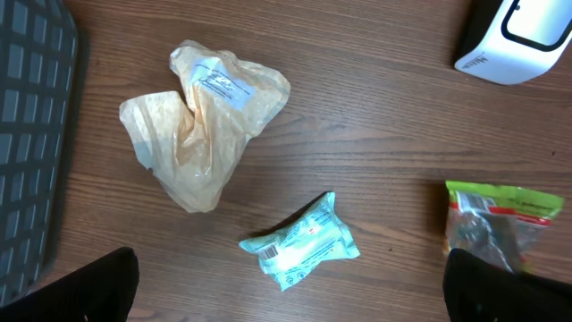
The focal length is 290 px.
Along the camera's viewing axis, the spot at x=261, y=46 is 36.2 centimeters out.
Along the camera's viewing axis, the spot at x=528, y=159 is 39.4 centimeters out.
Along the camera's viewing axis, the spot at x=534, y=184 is 39.7 centimeters out.
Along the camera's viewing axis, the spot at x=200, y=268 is 37.6 centimeters out.
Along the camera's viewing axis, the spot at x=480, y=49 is 32.4 centimeters out.
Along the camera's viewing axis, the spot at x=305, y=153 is 37.4 centimeters out.
